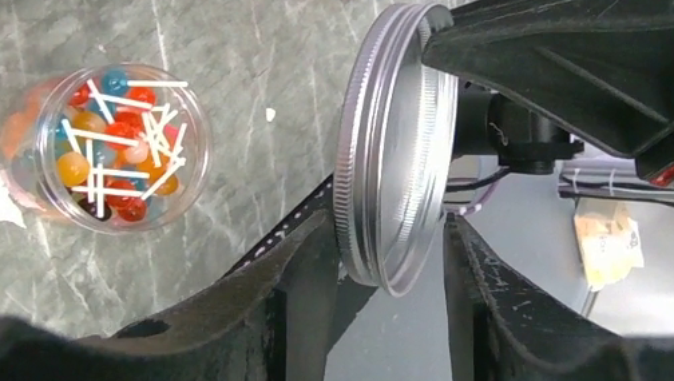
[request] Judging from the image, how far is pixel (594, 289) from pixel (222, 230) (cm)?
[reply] That's roughly 80.6cm.
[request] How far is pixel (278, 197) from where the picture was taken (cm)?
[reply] Roughly 43.8cm from the viewpoint.
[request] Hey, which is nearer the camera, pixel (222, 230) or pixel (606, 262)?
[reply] Pixel (222, 230).
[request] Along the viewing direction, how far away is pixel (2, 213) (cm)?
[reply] The depth is 30.7cm.
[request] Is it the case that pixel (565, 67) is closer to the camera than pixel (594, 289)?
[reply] Yep.
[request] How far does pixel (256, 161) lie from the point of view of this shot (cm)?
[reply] The camera is 42.1cm from pixel (256, 161).
